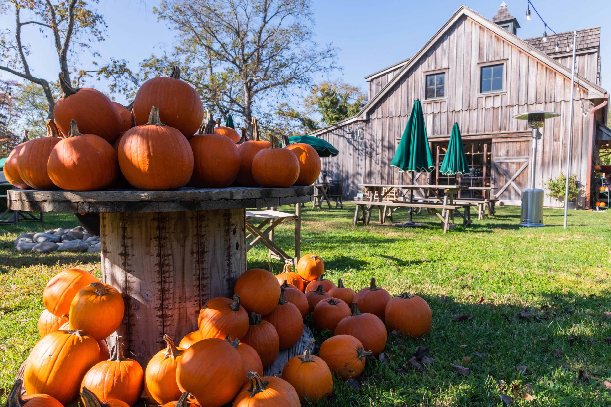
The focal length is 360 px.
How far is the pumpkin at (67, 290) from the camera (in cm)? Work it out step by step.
Edges: (87, 271), (49, 311)
True size: about 33.0 cm
Size in the image = sqrt((87 - 49)^2 + (311 - 271)^2) = 55 px
Depth = focal length * true size / size in the image = 360 * 33.0 / 55 = 216.0 cm
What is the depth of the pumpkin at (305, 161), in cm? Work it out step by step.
Edges: (297, 143), (310, 185)
True size: about 30.9 cm
Size in the image = sqrt((310 - 297)^2 + (185 - 143)^2) = 44 px
Depth = focal length * true size / size in the image = 360 * 30.9 / 44 = 252.8 cm
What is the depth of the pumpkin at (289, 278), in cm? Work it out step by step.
Edges: (283, 267), (303, 290)
True size: about 26.9 cm
Size in the image = sqrt((303 - 283)^2 + (290 - 267)^2) = 30 px
Depth = focal length * true size / size in the image = 360 * 26.9 / 30 = 322.8 cm
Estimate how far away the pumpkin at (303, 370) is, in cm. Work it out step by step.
Edges: (313, 338), (304, 402)
True size: about 33.8 cm
Size in the image = sqrt((313 - 304)^2 + (402 - 338)^2) = 65 px
Depth = focal length * true size / size in the image = 360 * 33.8 / 65 = 187.2 cm
